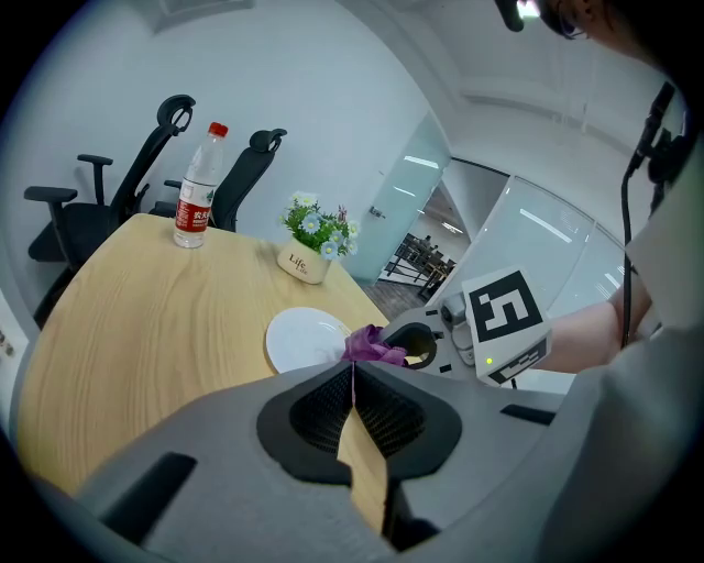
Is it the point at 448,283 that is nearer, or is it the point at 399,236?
the point at 448,283

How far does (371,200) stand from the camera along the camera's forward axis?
67.89 inches

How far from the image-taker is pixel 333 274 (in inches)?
19.47

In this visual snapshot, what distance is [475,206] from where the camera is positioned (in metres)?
2.091

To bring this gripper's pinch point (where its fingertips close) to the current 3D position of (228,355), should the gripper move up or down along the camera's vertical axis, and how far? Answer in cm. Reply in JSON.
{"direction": "down", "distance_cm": 3.6}

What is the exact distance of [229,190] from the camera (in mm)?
787

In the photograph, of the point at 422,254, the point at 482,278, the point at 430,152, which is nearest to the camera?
the point at 482,278

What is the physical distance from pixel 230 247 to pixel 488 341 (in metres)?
0.454

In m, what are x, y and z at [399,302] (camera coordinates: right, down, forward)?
(0.802, 0.417, 2.756)

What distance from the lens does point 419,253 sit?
3364mm

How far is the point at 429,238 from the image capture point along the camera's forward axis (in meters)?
3.394

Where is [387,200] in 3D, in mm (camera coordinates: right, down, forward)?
(413, -919, 1838)

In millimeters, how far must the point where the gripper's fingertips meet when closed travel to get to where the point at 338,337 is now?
173

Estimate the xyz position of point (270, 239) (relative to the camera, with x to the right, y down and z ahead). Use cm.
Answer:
(-73.7, -35.2, 137.9)

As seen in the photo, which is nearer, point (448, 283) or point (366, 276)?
point (448, 283)

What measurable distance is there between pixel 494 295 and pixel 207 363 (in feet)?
0.947

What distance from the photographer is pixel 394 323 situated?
0.211 m

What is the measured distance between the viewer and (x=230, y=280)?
250 mm

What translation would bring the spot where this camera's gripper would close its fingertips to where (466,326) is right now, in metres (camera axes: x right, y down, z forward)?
(0.102, -0.007, 0.029)

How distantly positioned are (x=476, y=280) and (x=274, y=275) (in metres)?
0.347

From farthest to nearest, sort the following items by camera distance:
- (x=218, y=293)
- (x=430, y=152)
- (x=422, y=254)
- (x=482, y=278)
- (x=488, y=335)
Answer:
(x=422, y=254) > (x=430, y=152) > (x=218, y=293) > (x=482, y=278) > (x=488, y=335)

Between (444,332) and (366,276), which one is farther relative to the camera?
(366,276)

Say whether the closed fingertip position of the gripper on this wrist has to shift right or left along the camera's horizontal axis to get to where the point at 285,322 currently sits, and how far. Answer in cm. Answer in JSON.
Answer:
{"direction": "left", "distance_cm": 11.0}

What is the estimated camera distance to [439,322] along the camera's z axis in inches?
6.86

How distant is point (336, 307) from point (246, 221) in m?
1.275

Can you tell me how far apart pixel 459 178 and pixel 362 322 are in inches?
112.90

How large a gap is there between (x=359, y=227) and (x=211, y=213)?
1.278 metres
